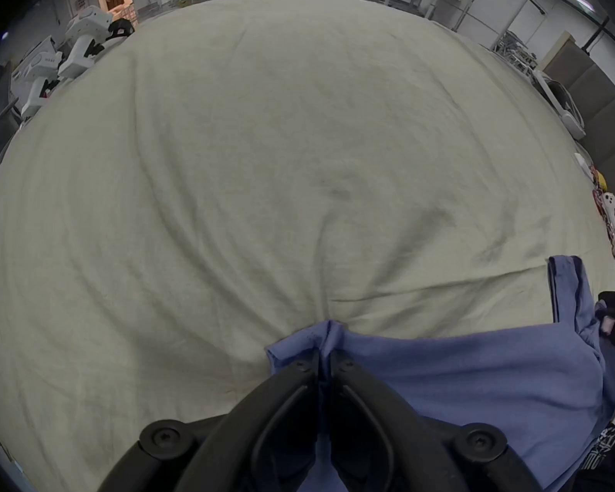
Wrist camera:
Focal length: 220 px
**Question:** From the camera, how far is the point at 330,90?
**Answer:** About 133 millimeters.

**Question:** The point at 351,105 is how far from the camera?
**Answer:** About 129 millimeters.

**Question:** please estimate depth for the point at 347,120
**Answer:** About 123 millimeters.

